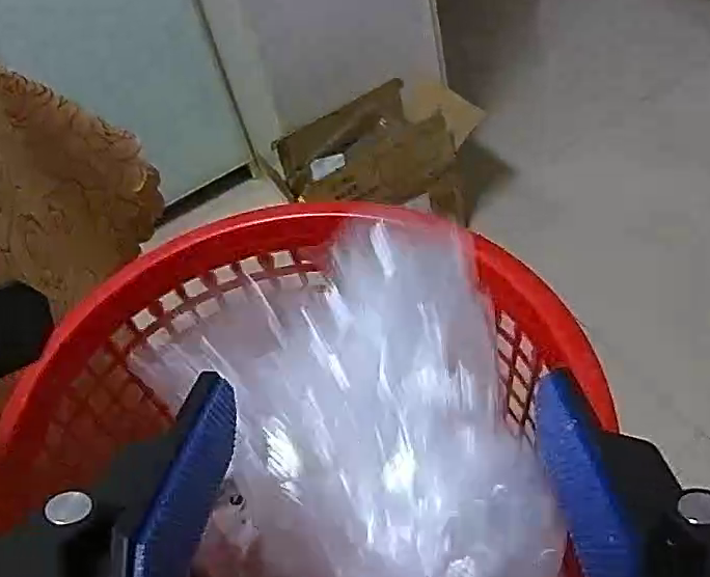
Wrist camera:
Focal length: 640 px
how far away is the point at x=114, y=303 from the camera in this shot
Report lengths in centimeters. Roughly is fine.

24 centimeters

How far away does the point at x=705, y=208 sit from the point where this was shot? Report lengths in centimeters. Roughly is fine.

106 centimeters

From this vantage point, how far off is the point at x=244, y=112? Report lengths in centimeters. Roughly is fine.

120 centimeters

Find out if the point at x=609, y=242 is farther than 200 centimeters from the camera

no

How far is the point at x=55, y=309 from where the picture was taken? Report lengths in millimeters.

383 millimeters

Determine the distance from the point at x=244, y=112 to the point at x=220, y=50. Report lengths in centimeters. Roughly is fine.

14 centimeters

